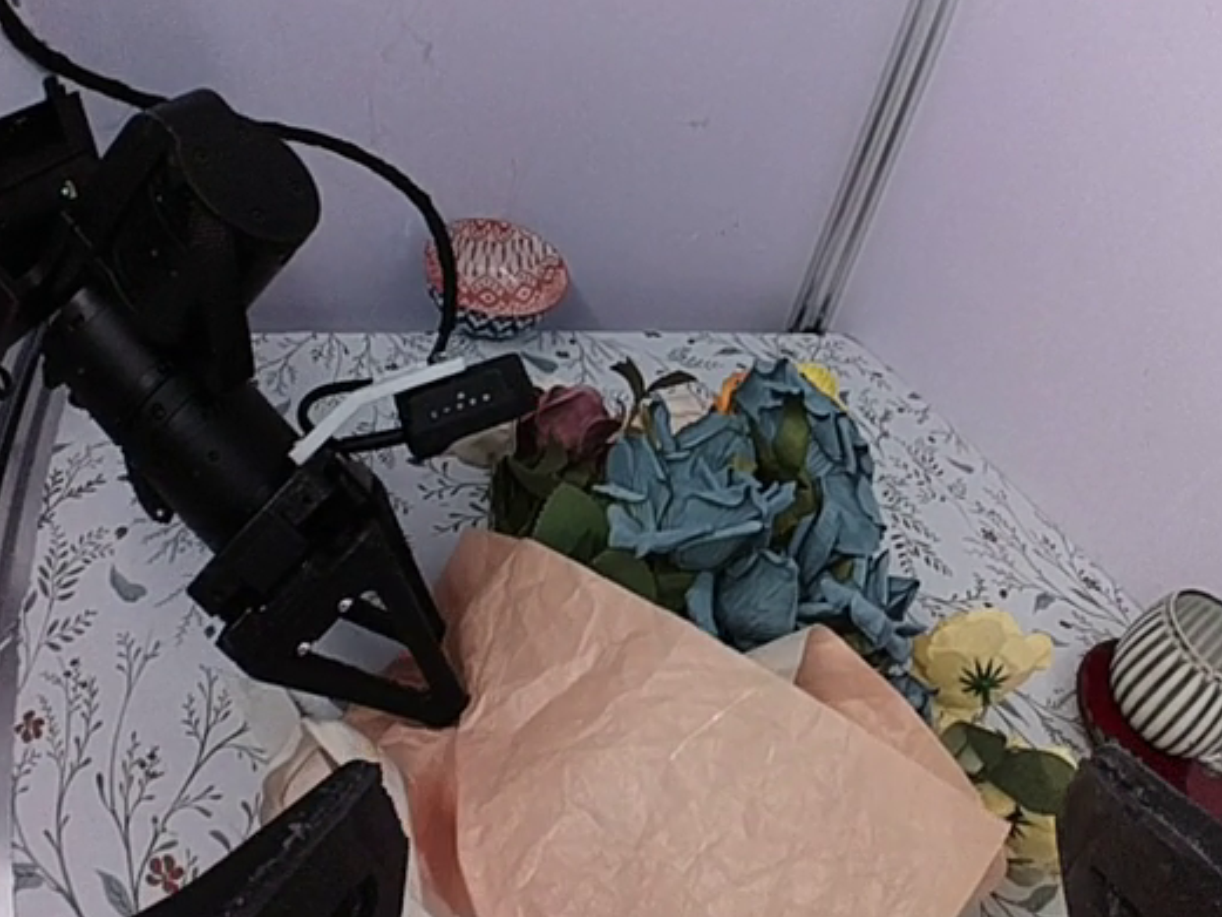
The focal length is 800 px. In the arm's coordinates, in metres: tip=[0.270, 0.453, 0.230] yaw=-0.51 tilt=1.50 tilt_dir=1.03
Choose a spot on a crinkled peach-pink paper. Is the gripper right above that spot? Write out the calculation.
Crinkled peach-pink paper: at (636, 798)
Spot straight below the gripper: below the picture
Gap right in the picture: about 0.009 m
Gap up in the picture: about 0.077 m
Picture right, in the arm's axes = (cos(yaw), sin(yaw)) = (cos(-0.51), sin(-0.51)) = (0.873, -0.488)
Picture up, in the arm's axes = (-sin(yaw), cos(yaw)) = (0.488, 0.873)
Move = gap right * picture right + gap up * picture up = 0.009 * (0.873, -0.488) + 0.077 * (0.488, 0.873) = (0.045, 0.063) m
Goal = tip + move = (0.270, 0.453) + (0.045, 0.063) = (0.315, 0.516) m
Length of the move = sqrt(0.045^2 + 0.063^2) = 0.077 m
Lined up (within 0.02 m)? 0.077 >= 0.02, so no
